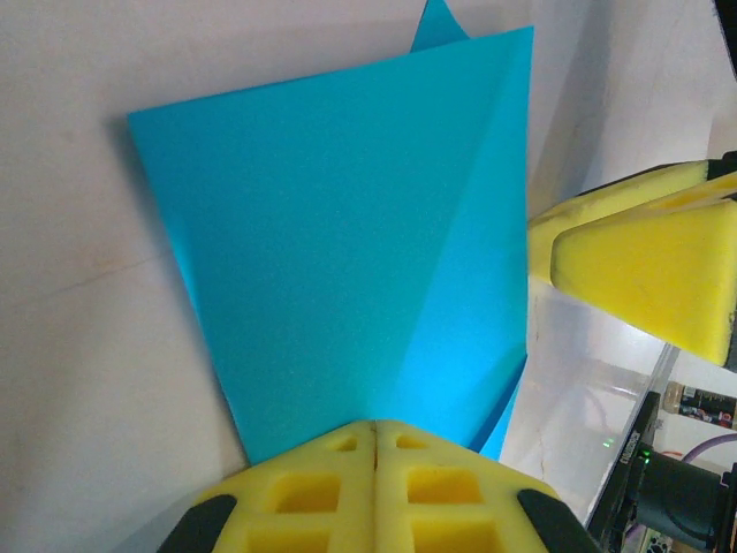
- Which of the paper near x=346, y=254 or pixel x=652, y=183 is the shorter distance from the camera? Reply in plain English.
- Looking at the paper near x=346, y=254 and pixel x=652, y=183, the camera sits closer to the paper near x=346, y=254.
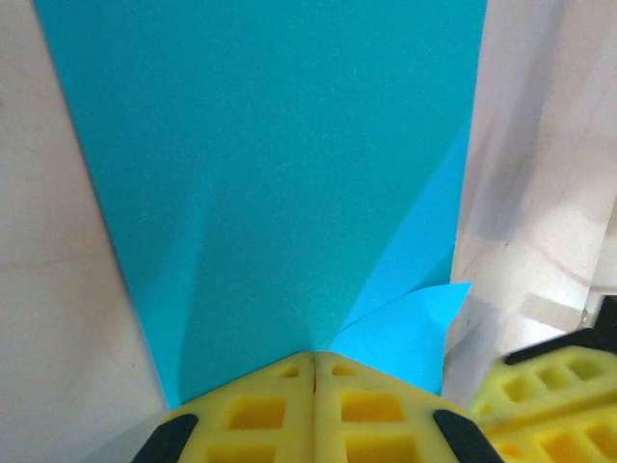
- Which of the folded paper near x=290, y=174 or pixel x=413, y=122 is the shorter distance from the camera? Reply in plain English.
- Looking at the folded paper near x=290, y=174 and pixel x=413, y=122, the camera sits closer to the folded paper near x=290, y=174.
